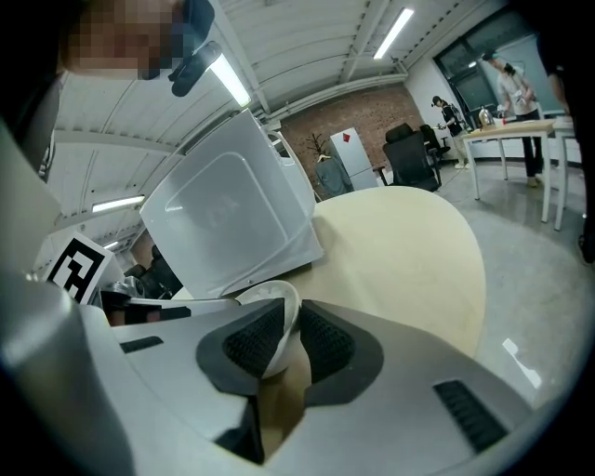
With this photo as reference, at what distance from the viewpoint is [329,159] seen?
2392mm

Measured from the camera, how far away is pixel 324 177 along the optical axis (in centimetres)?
250.0

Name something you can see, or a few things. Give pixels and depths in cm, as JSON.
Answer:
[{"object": "microwave", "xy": [222, 222], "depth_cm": 18.9}]

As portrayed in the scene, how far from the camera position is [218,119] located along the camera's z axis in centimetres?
199.1

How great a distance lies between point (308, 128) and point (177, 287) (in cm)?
366.9

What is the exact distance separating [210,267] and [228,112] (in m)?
3.030

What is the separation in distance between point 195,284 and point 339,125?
12.115ft

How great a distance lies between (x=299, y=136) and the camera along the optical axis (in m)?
2.772

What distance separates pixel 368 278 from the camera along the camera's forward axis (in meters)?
0.154

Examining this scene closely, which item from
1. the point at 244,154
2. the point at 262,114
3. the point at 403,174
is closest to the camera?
the point at 244,154

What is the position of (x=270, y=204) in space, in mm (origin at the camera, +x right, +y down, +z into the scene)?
(-31, -36, 178)

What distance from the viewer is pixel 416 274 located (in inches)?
4.67

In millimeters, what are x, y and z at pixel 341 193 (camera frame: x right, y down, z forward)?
(908, -736, 2562)

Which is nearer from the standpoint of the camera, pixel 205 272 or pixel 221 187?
pixel 221 187

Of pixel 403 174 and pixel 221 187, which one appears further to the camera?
pixel 403 174

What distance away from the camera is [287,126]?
106.88 inches

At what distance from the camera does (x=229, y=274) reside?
8.59 inches

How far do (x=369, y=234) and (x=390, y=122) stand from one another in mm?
4159
